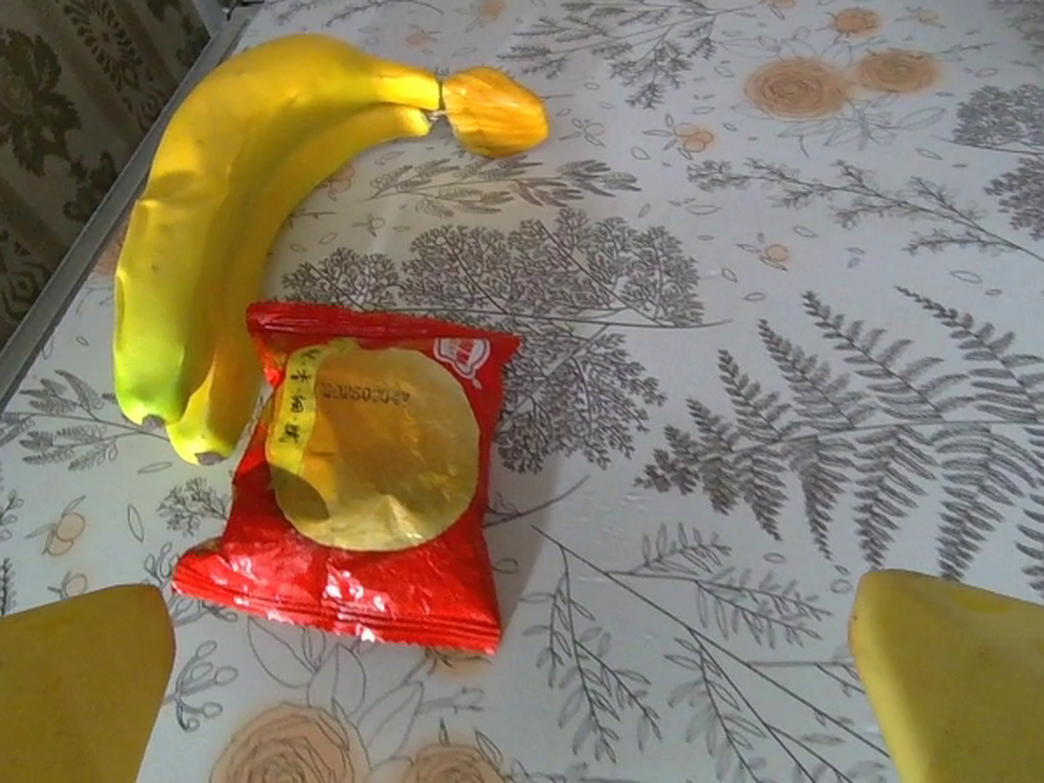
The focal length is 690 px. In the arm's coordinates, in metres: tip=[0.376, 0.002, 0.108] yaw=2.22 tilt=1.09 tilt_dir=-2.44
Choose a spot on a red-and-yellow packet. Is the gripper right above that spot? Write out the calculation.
Red-and-yellow packet: pixel (365, 467)
Going straight down, the gripper lands at: (547, 722)
Offset right in the picture ≈ -0.042 m
Offset up in the picture ≈ 0.054 m
Picture right, in the arm's axes = (cos(yaw), sin(yaw)) = (cos(2.22), sin(2.22)) = (-0.605, 0.797)
Picture up, in the arm's axes = (-sin(yaw), cos(yaw)) = (-0.797, -0.605)
Move = offset right * picture right + offset up * picture up = -0.042 * (-0.605, 0.797) + 0.054 * (-0.797, -0.605) = (-0.018, -0.066) m
New position = tip + move = (0.376, 0.002) + (-0.018, -0.066) = (0.358, -0.064) m
Distance to move = sqrt((-0.018)^2 + (-0.066)^2) = 0.068 m
Lined up (within 0.02 m)? 0.068 >= 0.02, so no
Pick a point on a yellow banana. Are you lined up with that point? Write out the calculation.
Yellow banana: pixel (243, 202)
Going straight down, the gripper lands at: (547, 722)
Offset right in the picture ≈ -0.089 m
Offset up in the picture ≈ 0.146 m
Picture right, in the arm's axes = (cos(yaw), sin(yaw)) = (cos(2.22), sin(2.22)) = (-0.605, 0.797)
Picture up, in the arm's axes = (-sin(yaw), cos(yaw)) = (-0.797, -0.605)
Move = offset right * picture right + offset up * picture up = -0.089 * (-0.605, 0.797) + 0.146 * (-0.797, -0.605) = (-0.063, -0.159) m
New position = tip + move = (0.376, 0.002) + (-0.063, -0.159) = (0.313, -0.157) m
Distance to move = sqrt((-0.063)^2 + (-0.159)^2) = 0.171 m
Lined up (within 0.02 m)? 0.171 >= 0.02, so no
